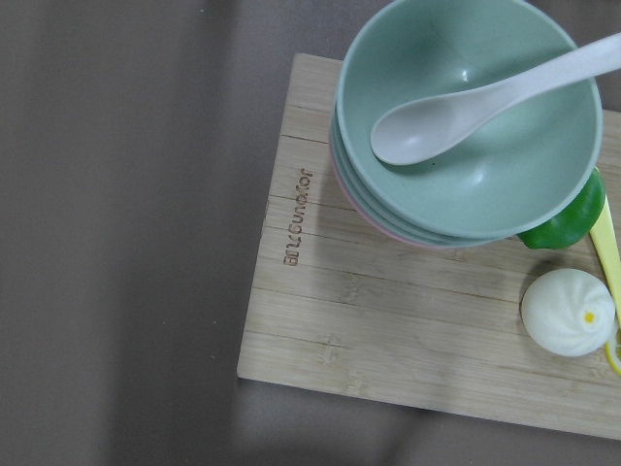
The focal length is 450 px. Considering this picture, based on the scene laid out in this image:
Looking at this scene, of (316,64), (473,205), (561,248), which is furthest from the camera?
(316,64)

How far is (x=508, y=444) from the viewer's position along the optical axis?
0.336 meters

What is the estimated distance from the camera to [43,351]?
328 millimetres

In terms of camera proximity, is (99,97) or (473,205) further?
(99,97)

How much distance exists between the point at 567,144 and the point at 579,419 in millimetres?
209

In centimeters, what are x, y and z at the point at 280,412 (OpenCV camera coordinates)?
(-2.3, 13.3, 33.1)

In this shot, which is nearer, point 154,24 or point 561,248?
point 561,248

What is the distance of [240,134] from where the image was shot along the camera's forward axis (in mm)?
341

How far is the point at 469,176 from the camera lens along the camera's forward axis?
26.7 cm

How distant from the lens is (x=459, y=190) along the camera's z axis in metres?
0.264

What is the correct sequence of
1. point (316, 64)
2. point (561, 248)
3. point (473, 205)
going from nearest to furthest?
point (473, 205) → point (561, 248) → point (316, 64)

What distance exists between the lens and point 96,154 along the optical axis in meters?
0.336

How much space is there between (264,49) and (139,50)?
95 millimetres

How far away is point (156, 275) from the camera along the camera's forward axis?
0.333 meters

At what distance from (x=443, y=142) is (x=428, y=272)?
10.4cm

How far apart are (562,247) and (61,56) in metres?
0.385

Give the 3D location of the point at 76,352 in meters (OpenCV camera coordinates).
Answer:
(-0.173, 0.089, 0.329)

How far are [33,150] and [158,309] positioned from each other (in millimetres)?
151

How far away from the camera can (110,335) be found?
0.330m

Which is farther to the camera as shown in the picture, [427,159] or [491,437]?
[491,437]

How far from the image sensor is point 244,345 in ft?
1.041

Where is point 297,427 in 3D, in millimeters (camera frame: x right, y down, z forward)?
(-11, 145, 331)

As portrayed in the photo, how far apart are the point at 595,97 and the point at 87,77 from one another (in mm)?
337
